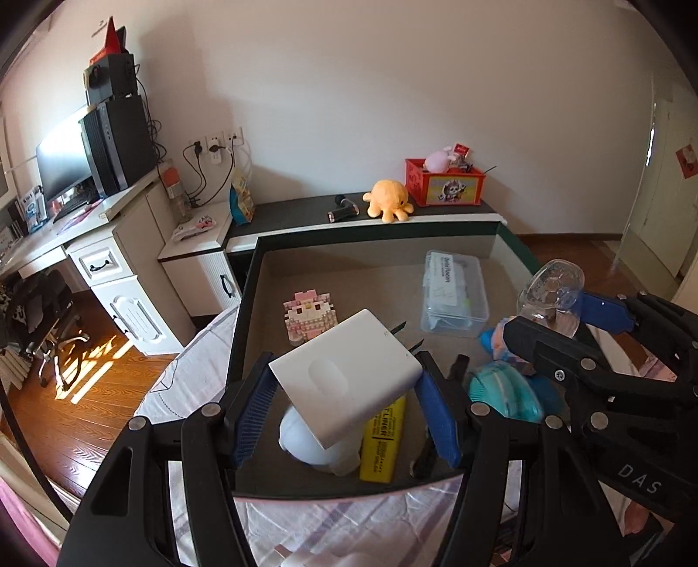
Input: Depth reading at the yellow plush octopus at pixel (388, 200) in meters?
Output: 0.979
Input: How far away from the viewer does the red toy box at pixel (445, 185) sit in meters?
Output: 1.046
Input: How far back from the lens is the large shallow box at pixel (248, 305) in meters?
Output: 0.206
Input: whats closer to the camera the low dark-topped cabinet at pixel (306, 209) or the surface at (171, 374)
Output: surface at (171, 374)
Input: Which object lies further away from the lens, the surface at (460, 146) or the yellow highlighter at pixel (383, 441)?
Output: surface at (460, 146)
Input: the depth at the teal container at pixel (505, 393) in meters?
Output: 0.139
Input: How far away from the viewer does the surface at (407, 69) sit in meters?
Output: 0.864
